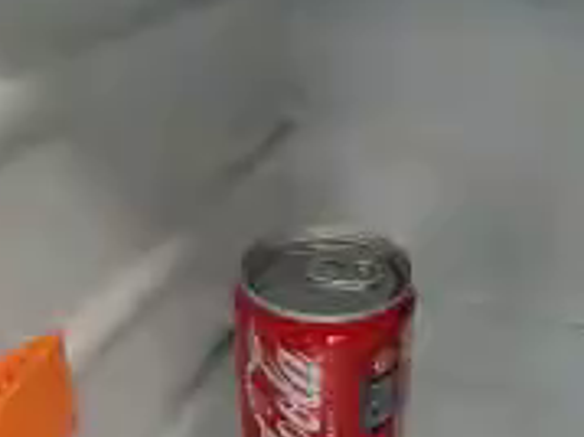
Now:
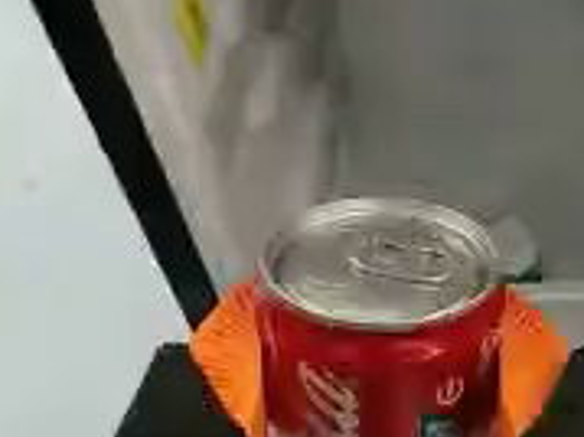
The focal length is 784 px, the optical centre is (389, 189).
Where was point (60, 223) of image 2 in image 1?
out of view
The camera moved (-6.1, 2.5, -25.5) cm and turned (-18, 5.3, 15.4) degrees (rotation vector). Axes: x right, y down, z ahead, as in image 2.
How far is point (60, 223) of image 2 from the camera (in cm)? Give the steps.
Same point in image 1: out of view, so can't triangulate
Depth ≈ 113.8 cm
